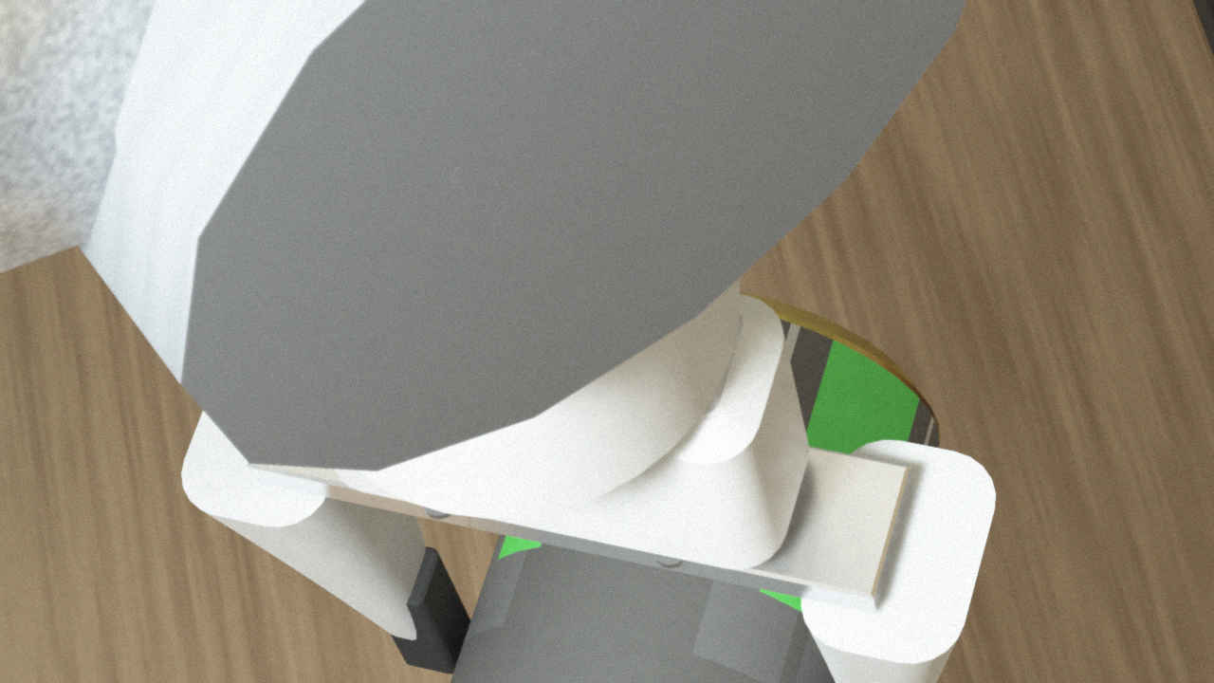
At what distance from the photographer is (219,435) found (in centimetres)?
47.4

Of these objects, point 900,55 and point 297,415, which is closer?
point 297,415

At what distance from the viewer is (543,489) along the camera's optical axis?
398 millimetres

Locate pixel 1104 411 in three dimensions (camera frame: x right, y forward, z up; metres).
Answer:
(0.138, 0.905, -0.019)

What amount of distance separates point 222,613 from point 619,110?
0.593m

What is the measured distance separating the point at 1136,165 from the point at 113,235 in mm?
689

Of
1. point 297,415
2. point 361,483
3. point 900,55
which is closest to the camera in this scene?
point 297,415

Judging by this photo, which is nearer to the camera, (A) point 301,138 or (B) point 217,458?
(A) point 301,138

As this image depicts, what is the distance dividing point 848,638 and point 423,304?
155 mm

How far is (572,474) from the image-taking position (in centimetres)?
39.6

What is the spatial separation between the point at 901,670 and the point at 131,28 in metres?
0.205

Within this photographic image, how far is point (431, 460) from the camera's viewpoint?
15.42 inches

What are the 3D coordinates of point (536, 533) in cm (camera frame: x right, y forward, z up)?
(-1.0, 45.5, -2.7)

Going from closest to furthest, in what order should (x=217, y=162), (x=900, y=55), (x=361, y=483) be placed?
1. (x=217, y=162)
2. (x=900, y=55)
3. (x=361, y=483)

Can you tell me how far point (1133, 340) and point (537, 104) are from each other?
2.121 ft

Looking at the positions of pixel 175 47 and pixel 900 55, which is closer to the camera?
pixel 175 47

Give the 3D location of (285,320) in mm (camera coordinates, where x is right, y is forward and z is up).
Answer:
(-29, 290, 2)

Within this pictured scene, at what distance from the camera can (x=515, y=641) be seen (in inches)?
20.11

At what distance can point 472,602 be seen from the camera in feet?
2.875

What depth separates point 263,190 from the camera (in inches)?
10.70

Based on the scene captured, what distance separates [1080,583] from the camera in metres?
0.879

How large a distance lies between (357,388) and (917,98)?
66.4cm

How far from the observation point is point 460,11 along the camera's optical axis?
270mm
